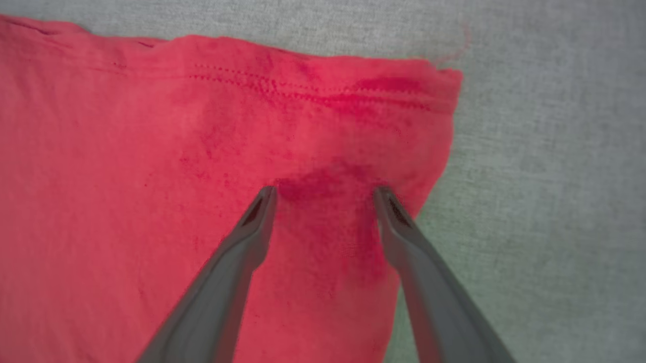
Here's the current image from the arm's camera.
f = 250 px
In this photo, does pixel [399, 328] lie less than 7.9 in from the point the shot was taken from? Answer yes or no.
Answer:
Yes.
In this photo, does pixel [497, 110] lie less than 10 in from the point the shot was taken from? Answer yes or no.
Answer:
Yes.
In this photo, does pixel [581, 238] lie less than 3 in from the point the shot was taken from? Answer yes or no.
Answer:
No.
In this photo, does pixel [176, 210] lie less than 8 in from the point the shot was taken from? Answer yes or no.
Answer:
Yes.
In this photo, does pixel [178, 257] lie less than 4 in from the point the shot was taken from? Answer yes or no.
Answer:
No.
